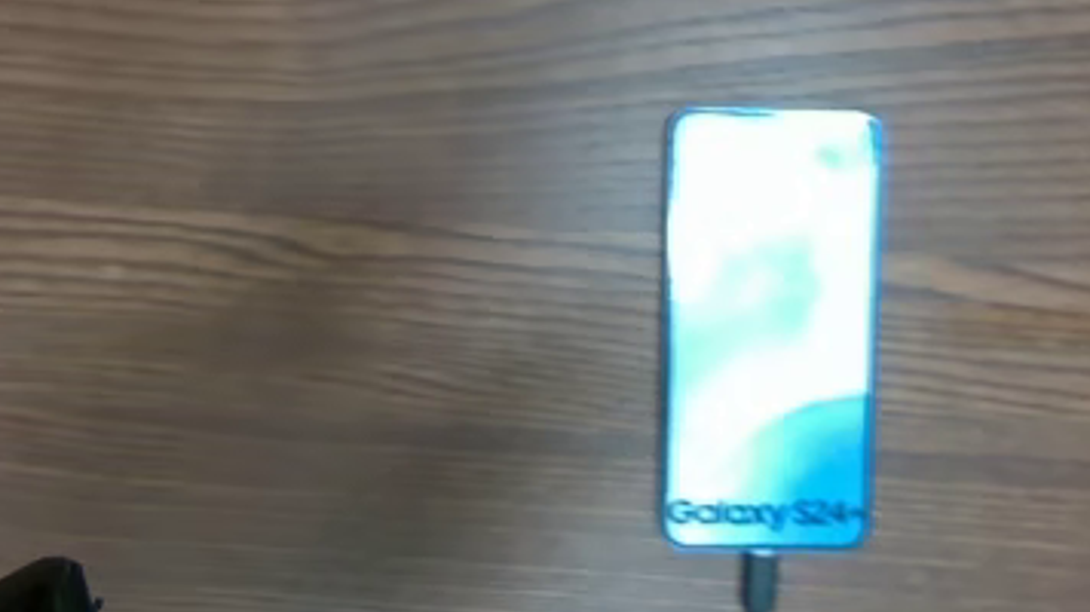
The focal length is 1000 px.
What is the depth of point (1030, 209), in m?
0.368
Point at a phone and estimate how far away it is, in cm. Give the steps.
Location: (776, 169)
Endpoints: (765, 550), (775, 112)
Span in pixels = √((775 - 765)² + (550 - 112)²) = 438 px
Real span ≈ 15.7 cm
Distance from the camera = focal length × real span / span in pixels = 1000 × 15.7 / 438 = 35.8 cm
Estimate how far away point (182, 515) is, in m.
0.357
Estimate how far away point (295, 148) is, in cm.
35.3
